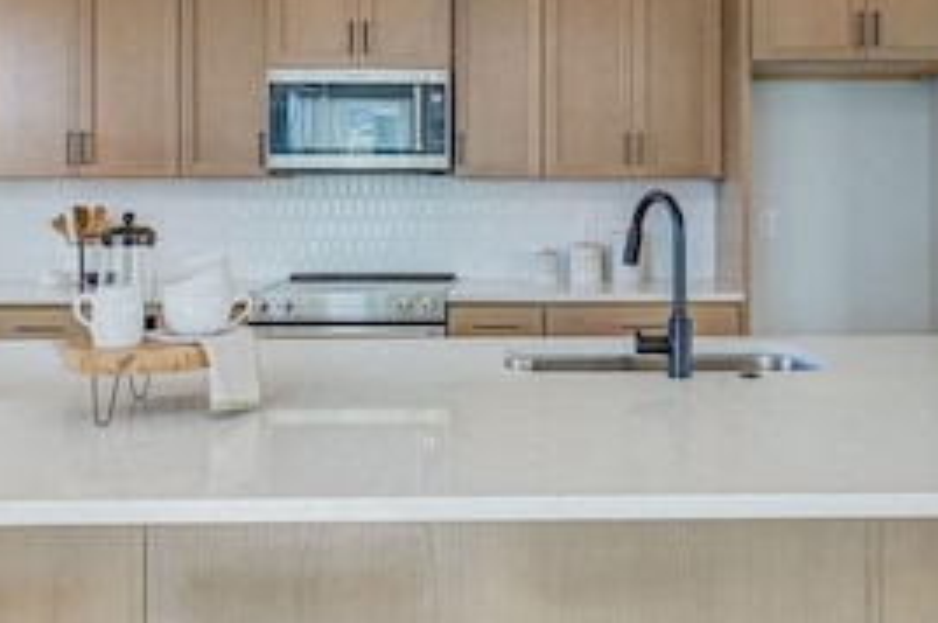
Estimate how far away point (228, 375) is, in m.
1.635
